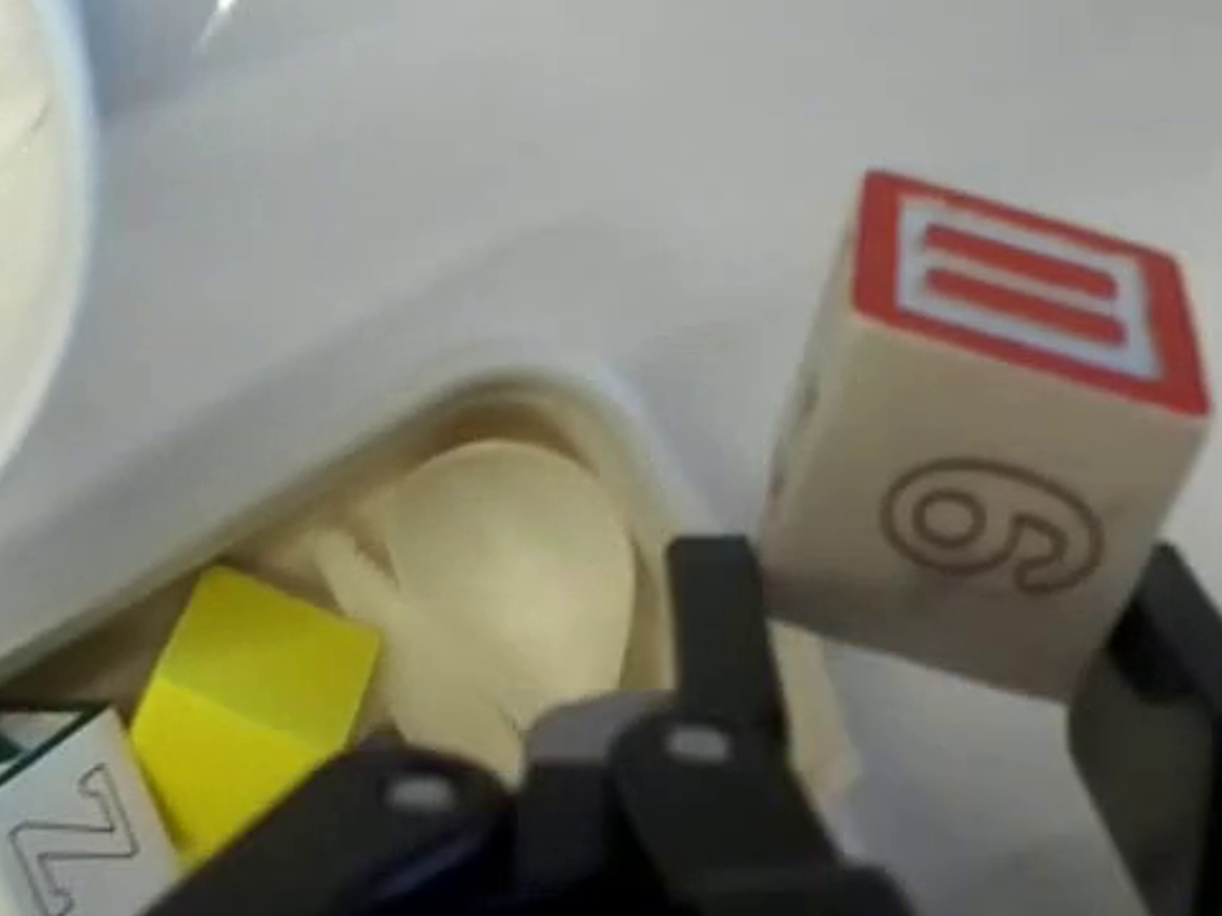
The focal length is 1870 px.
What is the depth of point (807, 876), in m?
0.10
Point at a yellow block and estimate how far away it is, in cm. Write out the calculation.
Position in the image: (253, 702)
Opposite edges: (178, 849), (303, 600)
Size in the image = √((303 − 178)² + (849 − 600)²) = 279 px
Real size ≈ 4.2 cm
Distance = focal length × real size / size in the image = 1870 × 4.2 / 279 = 28.2 cm
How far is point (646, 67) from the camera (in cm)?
27.1
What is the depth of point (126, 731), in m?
0.29
